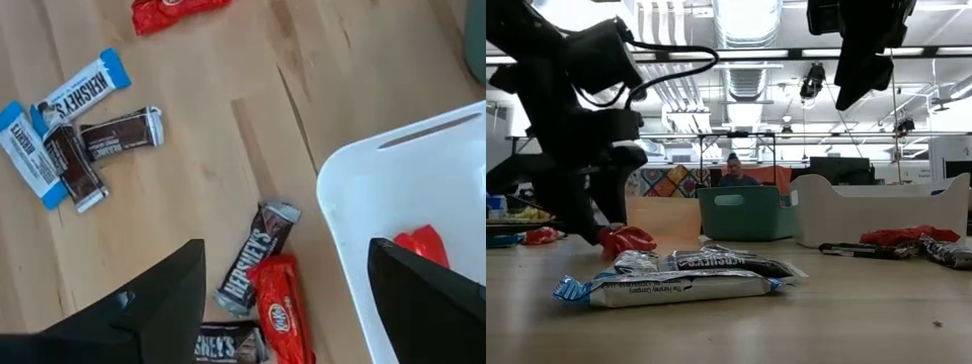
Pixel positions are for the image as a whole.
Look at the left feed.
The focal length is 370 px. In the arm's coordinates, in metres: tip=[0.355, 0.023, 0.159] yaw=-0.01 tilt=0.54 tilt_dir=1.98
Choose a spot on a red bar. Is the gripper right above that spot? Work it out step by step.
Red bar: at (287, 318)
Spot straight below the gripper: (330, 249)
Offset right in the picture ≈ -0.028 m
Offset up in the picture ≈ -0.044 m
Picture right, in the arm's axes = (cos(yaw), sin(yaw)) = (cos(-0.01), sin(-0.01)) = (1.000, -0.010)
Picture up, in the arm's axes = (-sin(yaw), cos(yaw)) = (0.010, 1.000)
Move = offset right × picture right + offset up × picture up = -0.028 × (1.000, -0.010) + (-0.044) × (0.010, 1.000) = (-0.028, -0.044) m
New position = tip + move = (0.355, 0.023) + (-0.028, -0.044) = (0.327, -0.021) m
Distance to move = √((-0.028)² + (-0.044)²) = 0.052 m
Lined up (within 0.02 m)? 0.052 ≥ 0.02, so no
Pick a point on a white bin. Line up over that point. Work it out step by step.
White bin: at (355, 187)
Spot straight below the gripper: (330, 249)
Offset right in the picture ≈ 0.019 m
Offset up in the picture ≈ 0.043 m
Picture right, in the arm's axes = (cos(yaw), sin(yaw)) = (cos(-0.01), sin(-0.01)) = (1.000, -0.010)
Picture up, in the arm's axes = (-sin(yaw), cos(yaw)) = (0.010, 1.000)
Move = offset right × picture right + offset up × picture up = 0.019 × (1.000, -0.010) + 0.043 × (0.010, 1.000) = (0.019, 0.043) m
New position = tip + move = (0.355, 0.023) + (0.019, 0.043) = (0.374, 0.066) m
Distance to move = √(0.019² + 0.043²) = 0.047 m
Lined up to begin with (within 0.02 m)? 0.047 ≥ 0.02, so no
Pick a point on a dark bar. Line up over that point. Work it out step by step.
Dark bar: at (255, 257)
Spot straight below the gripper: (330, 249)
Offset right in the picture ≈ -0.052 m
Offset up in the picture ≈ -0.006 m
Picture right, in the arm's axes = (cos(yaw), sin(yaw)) = (cos(-0.01), sin(-0.01)) = (1.000, -0.010)
Picture up, in the arm's axes = (-sin(yaw), cos(yaw)) = (0.010, 1.000)
Move = offset right × picture right + offset up × picture up = -0.052 × (1.000, -0.010) + (-0.006) × (0.010, 1.000) = (-0.052, -0.005) m
New position = tip + move = (0.355, 0.023) + (-0.052, -0.005) = (0.303, 0.018) m
Distance to move = √((-0.052)² + (-0.005)²) = 0.052 m
Lined up to begin with (within 0.02 m)? 0.052 ≥ 0.02, so no
